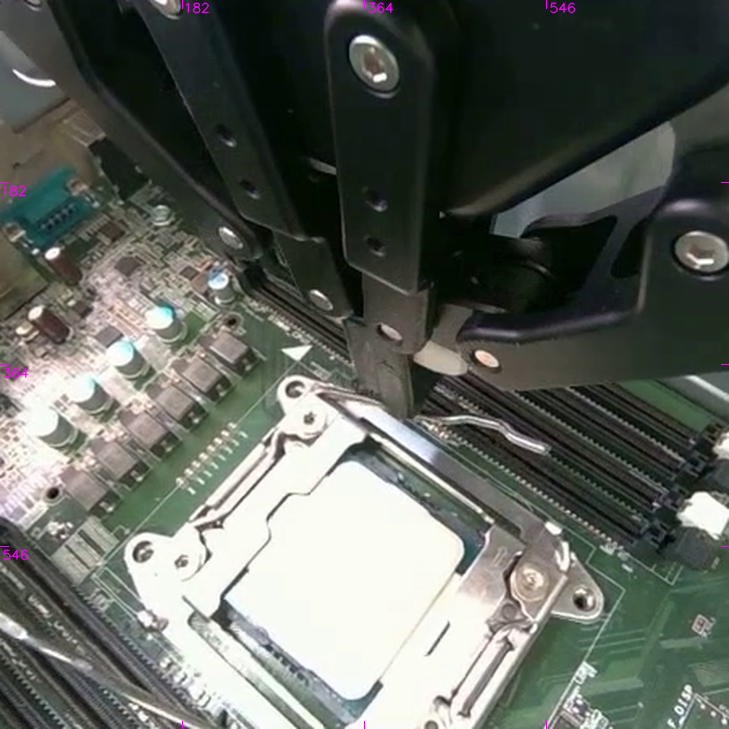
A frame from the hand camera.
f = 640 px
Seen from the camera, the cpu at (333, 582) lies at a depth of 0.150 m.
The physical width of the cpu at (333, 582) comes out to 0.043 m.
